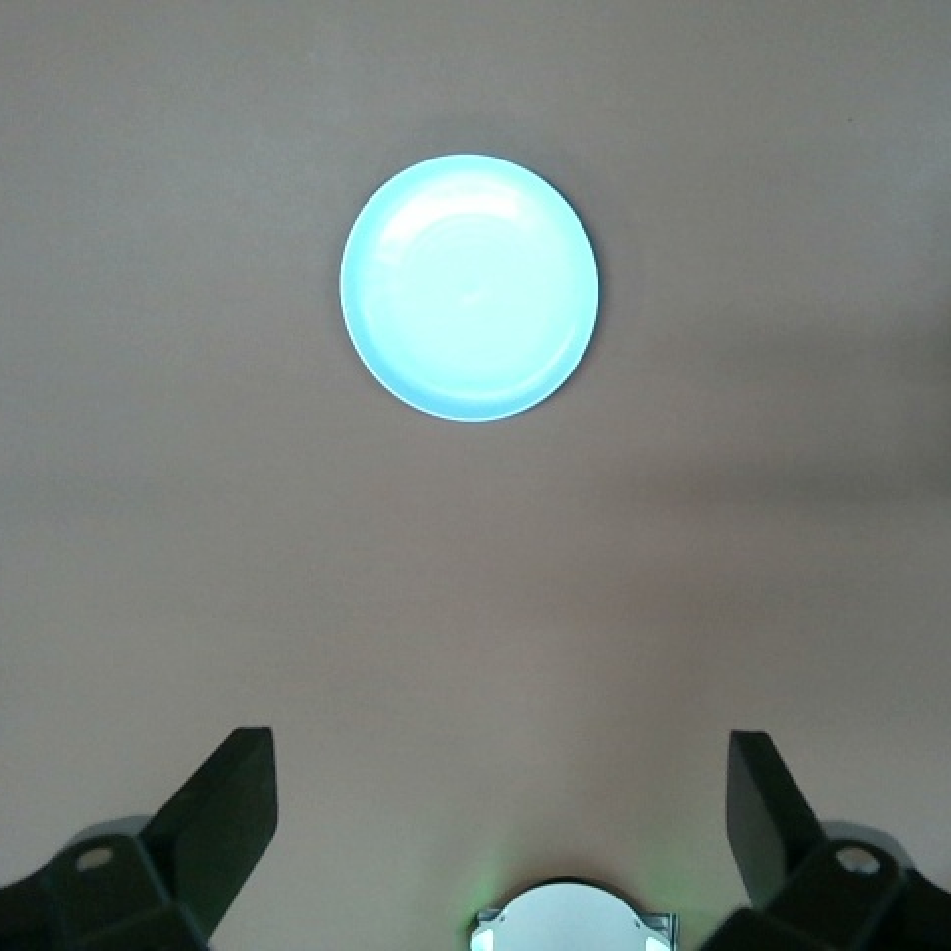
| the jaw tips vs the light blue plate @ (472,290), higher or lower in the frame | Lower. |
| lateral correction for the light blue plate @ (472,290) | Left. |
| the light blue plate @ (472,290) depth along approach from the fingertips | 408 millimetres. |
